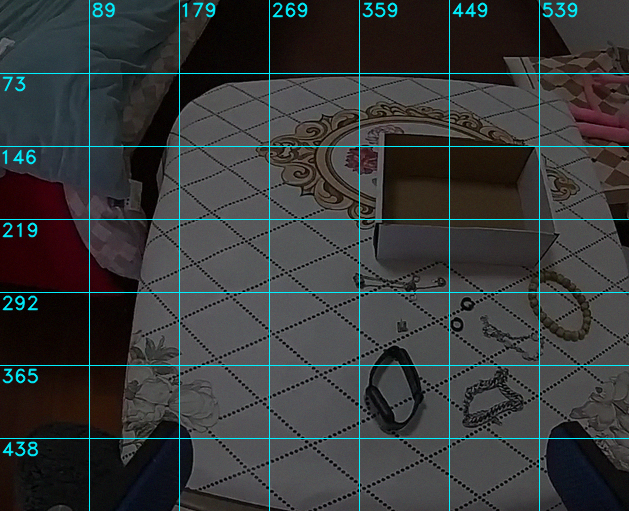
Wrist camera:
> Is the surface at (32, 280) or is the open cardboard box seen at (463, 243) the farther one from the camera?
The surface at (32, 280).
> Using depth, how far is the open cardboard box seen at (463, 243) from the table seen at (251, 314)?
22.4cm.
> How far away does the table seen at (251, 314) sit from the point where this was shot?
43.8cm.
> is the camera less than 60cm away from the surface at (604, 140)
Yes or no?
No.
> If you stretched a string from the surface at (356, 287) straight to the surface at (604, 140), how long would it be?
77.2cm.
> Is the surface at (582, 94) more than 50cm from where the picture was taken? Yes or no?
Yes.
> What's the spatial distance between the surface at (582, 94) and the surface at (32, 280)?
131.3cm.
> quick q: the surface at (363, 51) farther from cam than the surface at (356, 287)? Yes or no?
Yes.
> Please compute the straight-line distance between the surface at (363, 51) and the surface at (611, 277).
119.7cm.
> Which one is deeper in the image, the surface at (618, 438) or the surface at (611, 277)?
The surface at (611, 277).
